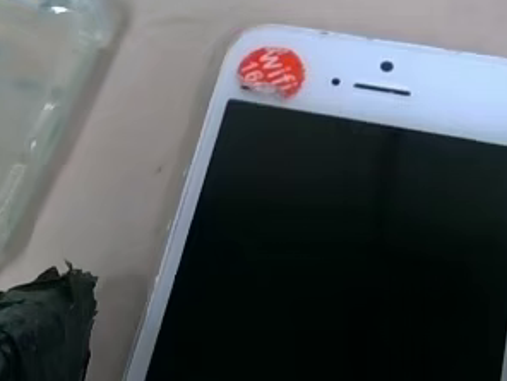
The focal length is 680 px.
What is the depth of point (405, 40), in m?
0.120
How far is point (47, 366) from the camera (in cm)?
8.1
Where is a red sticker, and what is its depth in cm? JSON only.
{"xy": [269, 71], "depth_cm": 11.7}
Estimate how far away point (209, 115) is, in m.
0.116
